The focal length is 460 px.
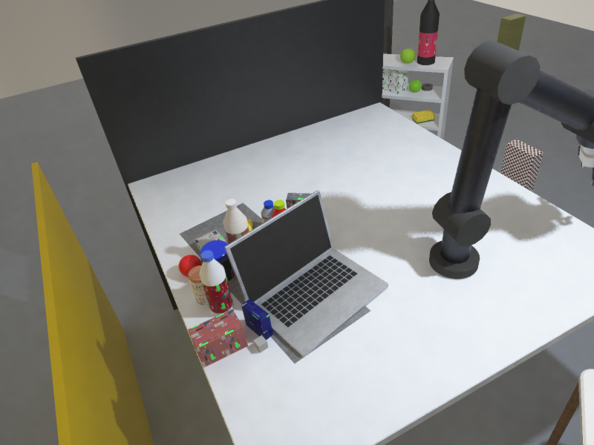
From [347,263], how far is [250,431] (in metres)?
0.542

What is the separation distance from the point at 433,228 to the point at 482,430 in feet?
2.698

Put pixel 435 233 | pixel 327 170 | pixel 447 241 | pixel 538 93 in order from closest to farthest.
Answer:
1. pixel 538 93
2. pixel 447 241
3. pixel 435 233
4. pixel 327 170

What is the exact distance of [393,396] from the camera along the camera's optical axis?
3.384 feet

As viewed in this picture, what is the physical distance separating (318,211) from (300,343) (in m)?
0.381

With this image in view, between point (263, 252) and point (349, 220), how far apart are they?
0.396m

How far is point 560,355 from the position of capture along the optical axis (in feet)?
6.254

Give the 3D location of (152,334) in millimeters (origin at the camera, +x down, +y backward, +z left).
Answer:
(528, -2182, 678)

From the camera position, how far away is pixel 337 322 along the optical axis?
118.9 centimetres

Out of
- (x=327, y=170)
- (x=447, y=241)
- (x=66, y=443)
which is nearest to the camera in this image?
(x=66, y=443)

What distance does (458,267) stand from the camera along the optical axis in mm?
1269

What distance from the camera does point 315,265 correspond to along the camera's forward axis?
135.4 centimetres

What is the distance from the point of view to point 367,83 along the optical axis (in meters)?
2.090

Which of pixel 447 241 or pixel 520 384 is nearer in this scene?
pixel 447 241

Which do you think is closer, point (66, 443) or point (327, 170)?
point (66, 443)

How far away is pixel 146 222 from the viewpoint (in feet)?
5.292

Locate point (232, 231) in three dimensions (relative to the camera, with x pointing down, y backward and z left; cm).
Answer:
(2.6, -131.1, 18.1)

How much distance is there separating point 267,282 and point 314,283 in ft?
0.434

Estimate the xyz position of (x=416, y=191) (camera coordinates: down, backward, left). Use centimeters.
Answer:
(-10.7, -161.2, -41.6)

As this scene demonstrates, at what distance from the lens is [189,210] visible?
5.407 ft

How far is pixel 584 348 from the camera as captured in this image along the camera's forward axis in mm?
1923

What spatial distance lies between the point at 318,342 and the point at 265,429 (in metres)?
0.244
